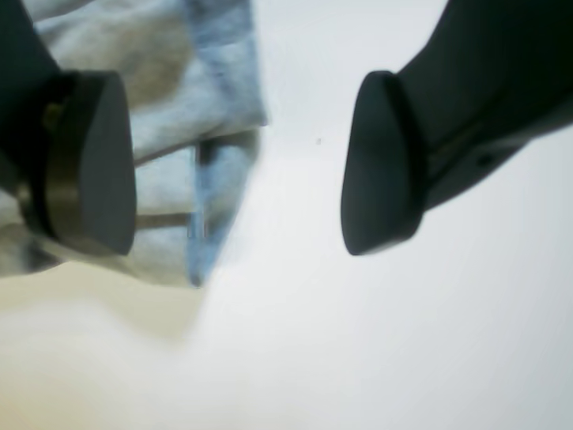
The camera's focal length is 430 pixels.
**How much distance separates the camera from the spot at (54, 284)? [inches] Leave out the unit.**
7

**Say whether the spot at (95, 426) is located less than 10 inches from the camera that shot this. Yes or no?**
yes

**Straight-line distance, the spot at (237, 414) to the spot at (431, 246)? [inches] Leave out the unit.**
5

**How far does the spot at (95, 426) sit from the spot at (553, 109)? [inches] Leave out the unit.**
8

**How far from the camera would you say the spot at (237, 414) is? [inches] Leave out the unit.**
8

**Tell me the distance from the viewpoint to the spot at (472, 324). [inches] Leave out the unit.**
11

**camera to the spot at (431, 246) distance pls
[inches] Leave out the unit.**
10

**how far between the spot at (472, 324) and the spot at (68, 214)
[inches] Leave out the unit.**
10

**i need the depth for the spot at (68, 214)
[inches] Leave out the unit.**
3

